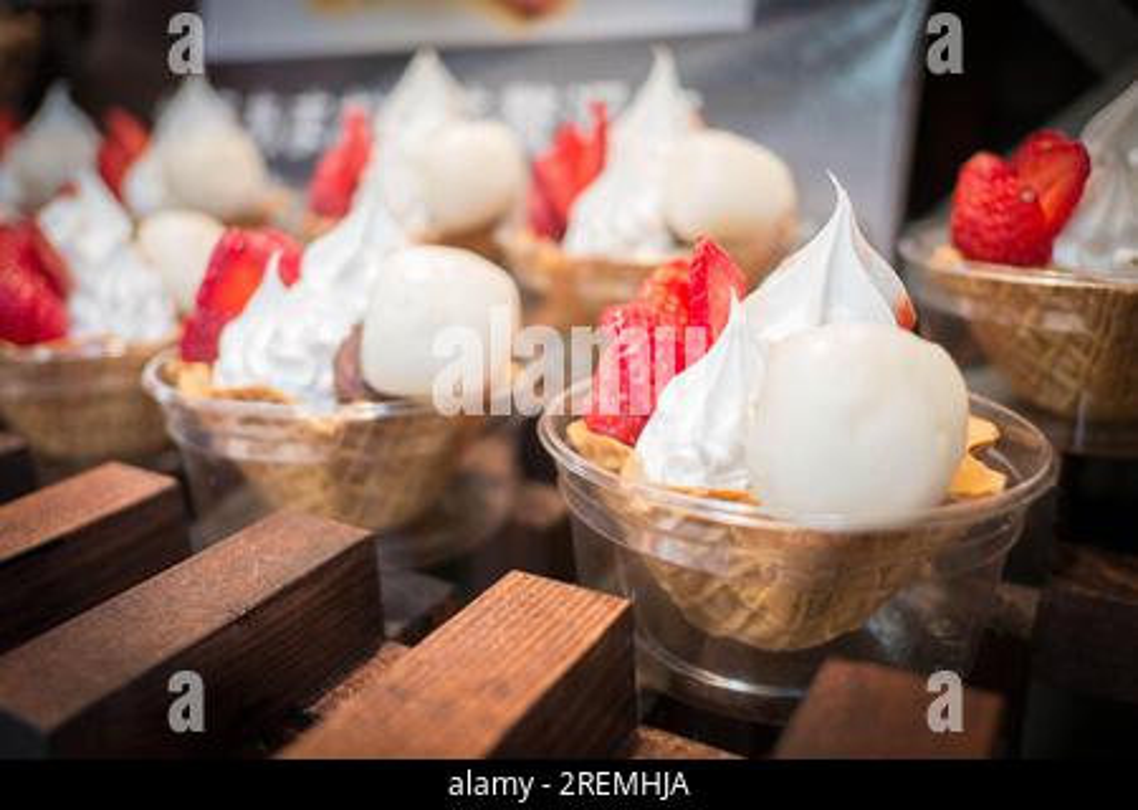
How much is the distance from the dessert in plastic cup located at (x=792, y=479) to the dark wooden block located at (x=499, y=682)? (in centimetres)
Straight line: 6.2 centimetres.
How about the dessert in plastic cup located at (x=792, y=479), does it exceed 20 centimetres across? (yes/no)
No
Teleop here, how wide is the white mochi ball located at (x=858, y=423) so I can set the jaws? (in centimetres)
Approximately 3.9 centimetres.
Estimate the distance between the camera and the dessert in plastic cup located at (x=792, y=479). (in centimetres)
26.1 centimetres, roughly.
